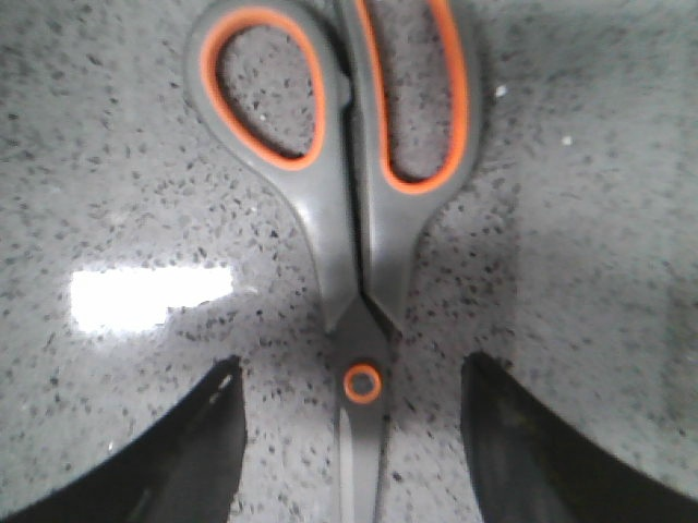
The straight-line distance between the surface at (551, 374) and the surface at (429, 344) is 3.9 cm.
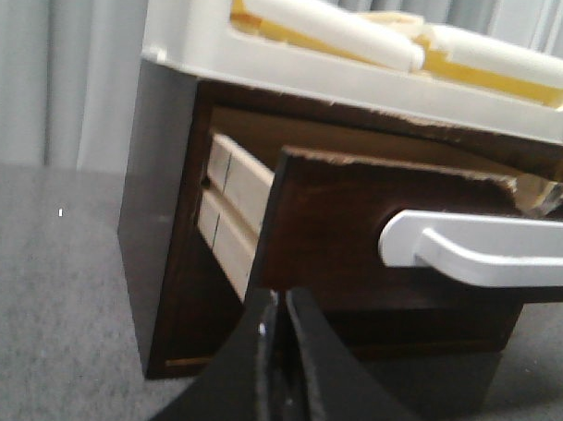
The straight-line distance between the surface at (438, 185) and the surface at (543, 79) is 21.8 cm.
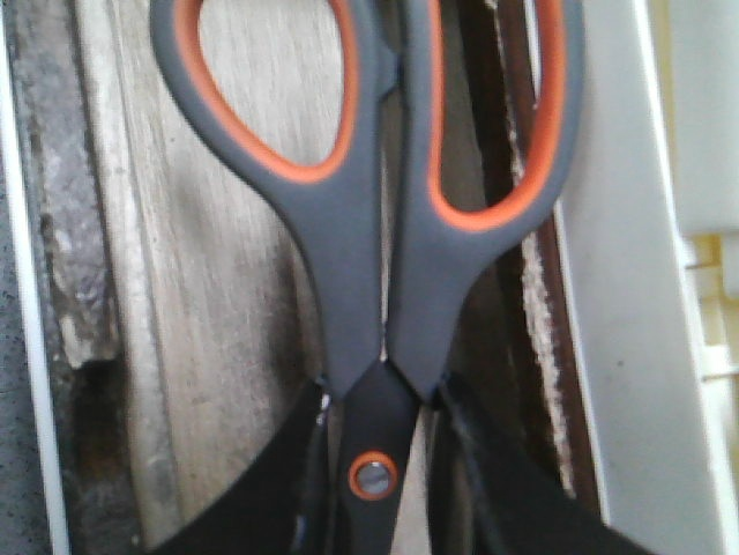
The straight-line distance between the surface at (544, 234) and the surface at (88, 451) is 10.5 cm.
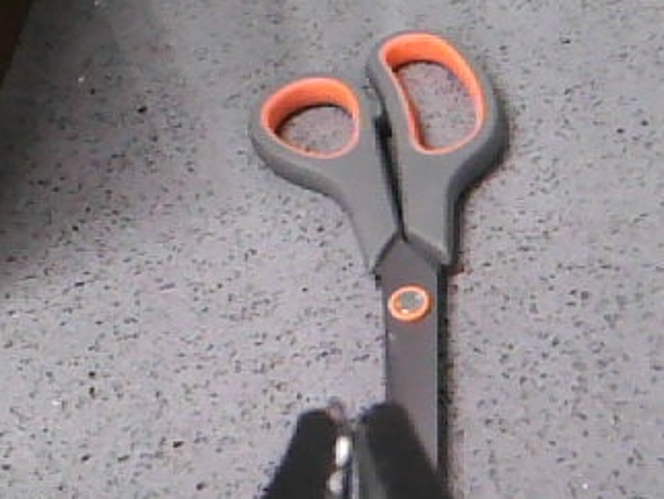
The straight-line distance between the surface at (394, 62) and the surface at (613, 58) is 7.2 cm.
